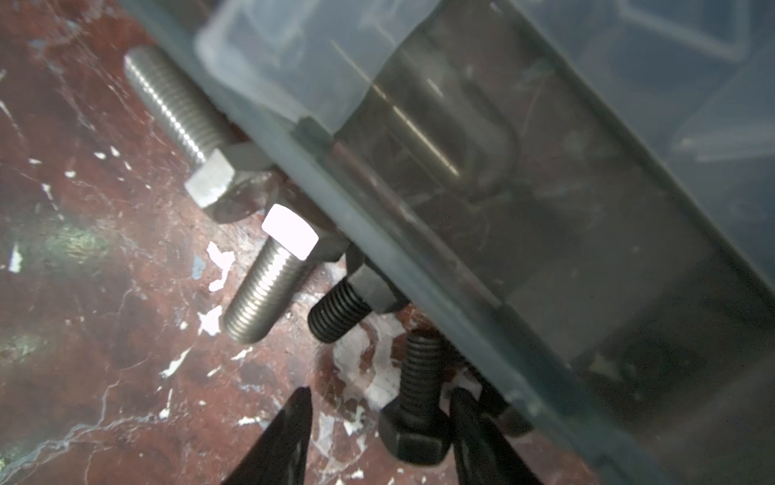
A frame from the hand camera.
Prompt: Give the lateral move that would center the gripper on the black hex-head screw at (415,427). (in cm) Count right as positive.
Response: +1.3

